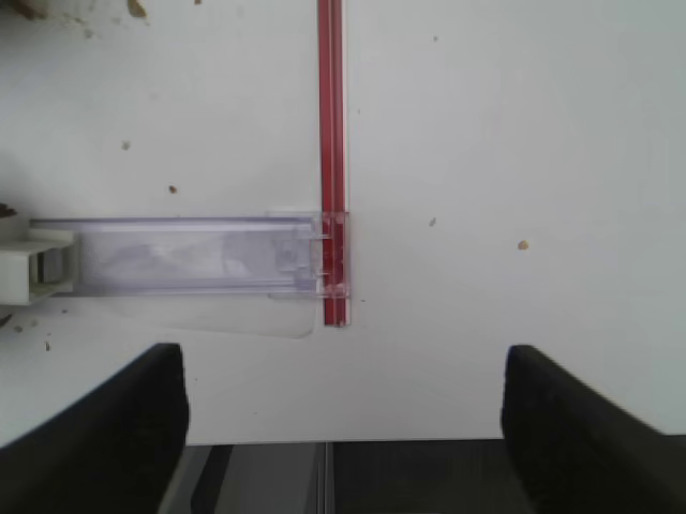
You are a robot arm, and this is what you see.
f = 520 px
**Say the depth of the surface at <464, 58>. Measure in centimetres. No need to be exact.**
22

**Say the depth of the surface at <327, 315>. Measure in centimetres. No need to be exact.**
24

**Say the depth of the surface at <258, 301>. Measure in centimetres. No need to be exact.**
24

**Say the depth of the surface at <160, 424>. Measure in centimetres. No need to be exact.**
10

